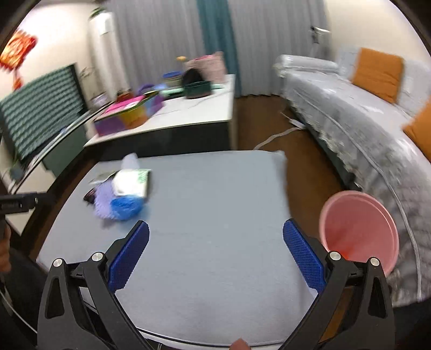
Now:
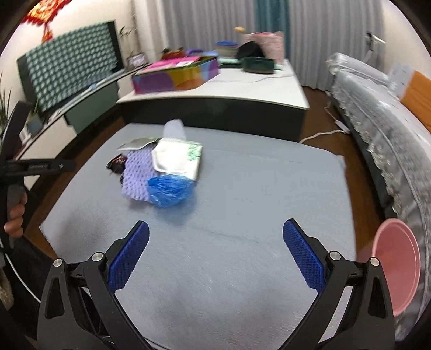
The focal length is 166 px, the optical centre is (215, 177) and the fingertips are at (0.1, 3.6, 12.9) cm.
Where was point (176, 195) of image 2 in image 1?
[130, 208]
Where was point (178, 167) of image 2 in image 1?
[132, 189]
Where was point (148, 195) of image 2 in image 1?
[113, 213]
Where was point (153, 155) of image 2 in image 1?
[114, 184]
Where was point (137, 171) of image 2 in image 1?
[105, 197]
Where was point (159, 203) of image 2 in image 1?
[121, 217]
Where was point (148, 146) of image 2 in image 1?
[110, 178]
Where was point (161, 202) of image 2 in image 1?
[122, 216]
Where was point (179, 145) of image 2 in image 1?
[131, 173]
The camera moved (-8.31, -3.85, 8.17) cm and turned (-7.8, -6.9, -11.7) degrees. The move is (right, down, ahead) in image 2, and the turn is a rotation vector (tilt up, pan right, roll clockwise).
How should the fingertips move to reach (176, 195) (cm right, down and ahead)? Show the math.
In image 1: (130, 208)
Lens distortion: too large to triangulate
Depth ≈ 24.7 cm
Right of the camera ≈ -6.0 cm
Down from the camera ≈ 2.7 cm
Offset = (right, down, depth) − fingertips = (-6.0, 2.7, 24.7) − (0.1, 3.6, 12.9) = (-6.1, -0.9, 11.8) cm
Between the fingers? no
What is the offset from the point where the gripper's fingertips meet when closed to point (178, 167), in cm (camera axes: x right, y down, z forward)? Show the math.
In image 1: (132, 189)
Lens distortion: too large to triangulate
Depth ≈ 29.9 cm
Right of the camera ≈ -6.8 cm
Down from the camera ≈ -1.9 cm
Offset = (right, down, depth) − fingertips = (-6.8, -1.9, 29.9) − (0.1, 3.6, 12.9) = (-6.9, -5.5, 17.0) cm
Between the fingers? no
